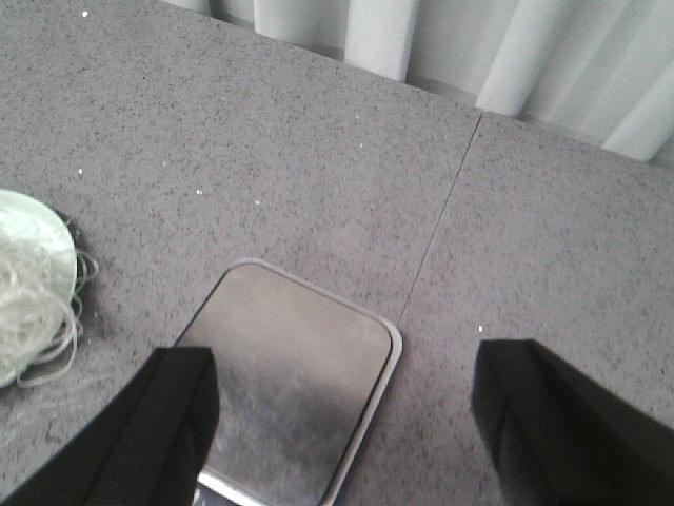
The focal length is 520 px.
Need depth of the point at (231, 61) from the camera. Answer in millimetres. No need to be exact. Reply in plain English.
It's about 552 mm away.

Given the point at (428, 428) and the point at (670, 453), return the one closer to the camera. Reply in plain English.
The point at (670, 453) is nearer.

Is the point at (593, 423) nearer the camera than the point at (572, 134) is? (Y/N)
Y.

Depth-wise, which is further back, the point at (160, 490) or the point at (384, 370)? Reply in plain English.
The farther one is the point at (384, 370).

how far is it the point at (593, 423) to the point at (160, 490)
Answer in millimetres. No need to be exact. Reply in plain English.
approx 67 mm

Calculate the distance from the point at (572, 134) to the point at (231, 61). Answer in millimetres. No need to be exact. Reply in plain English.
About 362 mm, straight-line.

